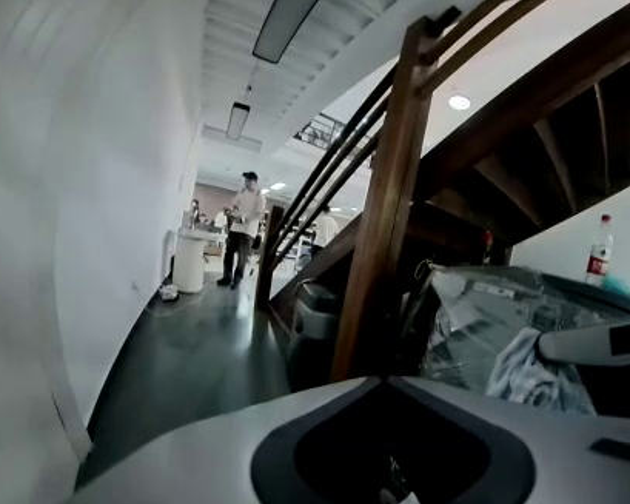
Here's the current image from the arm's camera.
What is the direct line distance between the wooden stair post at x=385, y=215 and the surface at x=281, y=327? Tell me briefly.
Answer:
It comes to 1.79 m.
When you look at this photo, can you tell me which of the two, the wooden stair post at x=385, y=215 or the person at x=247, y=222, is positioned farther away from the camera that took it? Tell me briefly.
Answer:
The person sits farther back.
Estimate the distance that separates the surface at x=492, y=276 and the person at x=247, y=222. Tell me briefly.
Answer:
3.40 m
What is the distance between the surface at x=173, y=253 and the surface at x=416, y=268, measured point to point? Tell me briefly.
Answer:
Approximately 3.58 m.
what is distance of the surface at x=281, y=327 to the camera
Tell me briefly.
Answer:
Somewhere near 2.32 m.
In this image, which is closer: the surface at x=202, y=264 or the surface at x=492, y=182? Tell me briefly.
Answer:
The surface at x=492, y=182 is closest.
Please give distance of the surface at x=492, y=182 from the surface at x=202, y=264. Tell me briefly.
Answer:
Approximately 3.22 m.
